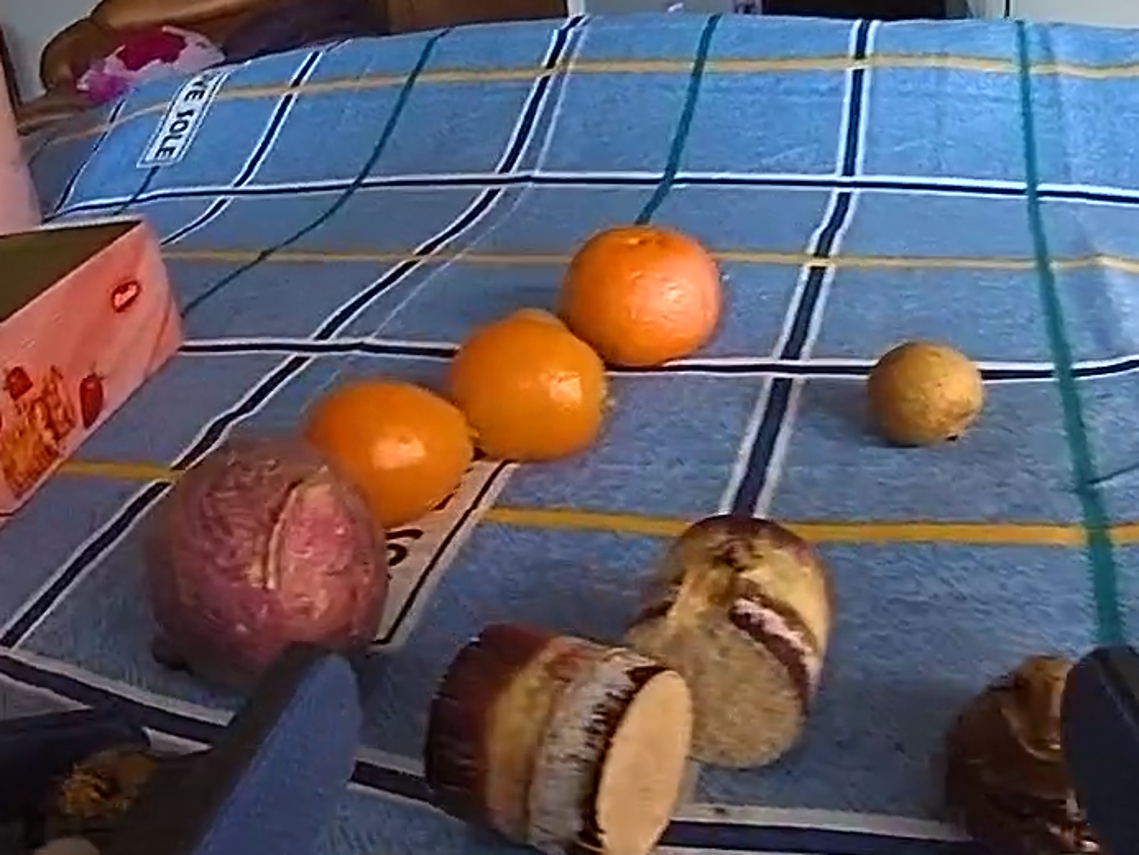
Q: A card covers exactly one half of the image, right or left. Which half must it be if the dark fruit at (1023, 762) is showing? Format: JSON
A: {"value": "left"}
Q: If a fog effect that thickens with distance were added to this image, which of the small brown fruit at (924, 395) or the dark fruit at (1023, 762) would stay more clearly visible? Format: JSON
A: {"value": "the dark fruit"}
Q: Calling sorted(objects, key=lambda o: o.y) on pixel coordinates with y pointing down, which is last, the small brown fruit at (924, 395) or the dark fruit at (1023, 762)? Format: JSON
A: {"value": "the dark fruit"}
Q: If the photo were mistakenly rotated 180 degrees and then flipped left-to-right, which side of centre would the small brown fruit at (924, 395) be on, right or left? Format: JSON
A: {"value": "right"}
